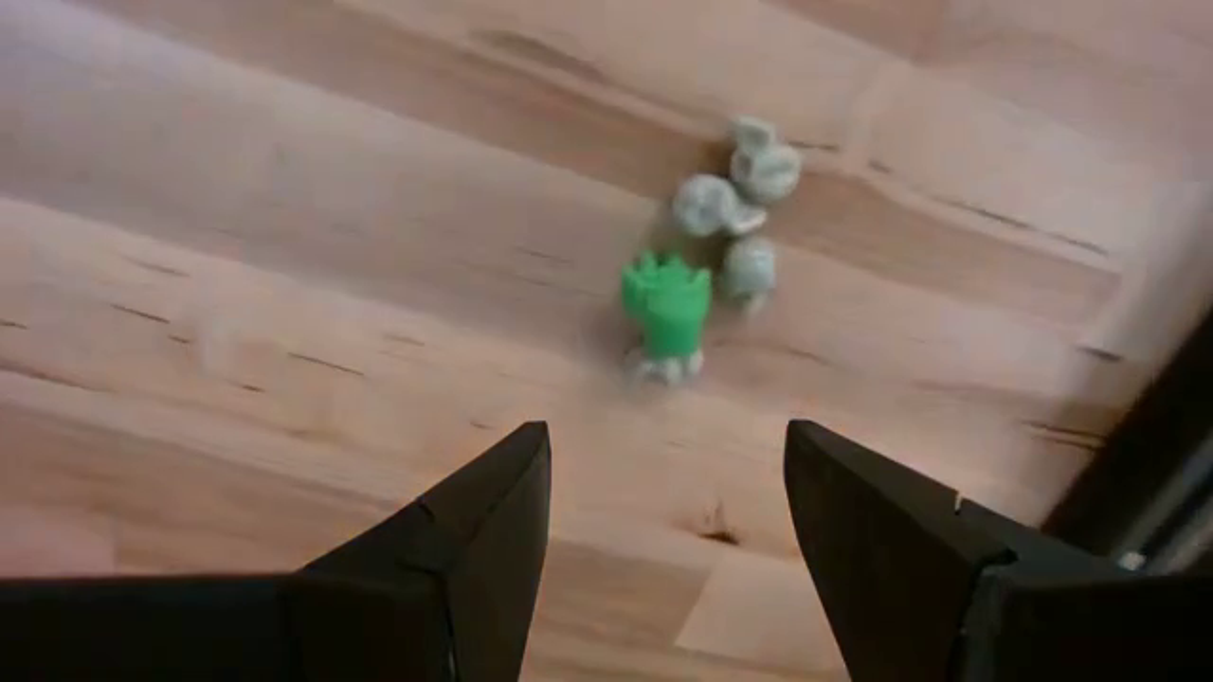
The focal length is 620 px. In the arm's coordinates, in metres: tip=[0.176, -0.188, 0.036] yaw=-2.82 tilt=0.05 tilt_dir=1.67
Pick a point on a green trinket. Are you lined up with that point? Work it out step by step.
Green trinket: at (664, 305)
Where the gripper would land: (666, 361)
Offset right in the image ≈ -0.002 m
Offset up in the image ≈ 0.020 m
Image right, in the arm's axes = (cos(yaw), sin(yaw)) = (cos(-2.82), sin(-2.82)) = (-0.949, -0.316)
Image up, in the arm's axes = (-sin(yaw), cos(yaw)) = (0.316, -0.949)
Move = offset right × image right + offset up × image up = -0.002 × (-0.949, -0.316) + 0.020 × (0.316, -0.949) = (0.008, -0.018) m
Goal = tip + move = (0.176, -0.188) + (0.008, -0.018) = (0.184, -0.206) m
Length of the move = √(0.008² + (-0.018)²) = 0.01970 m
Lined up (within 0.02 m)? 0.01970 < 0.02, so yes
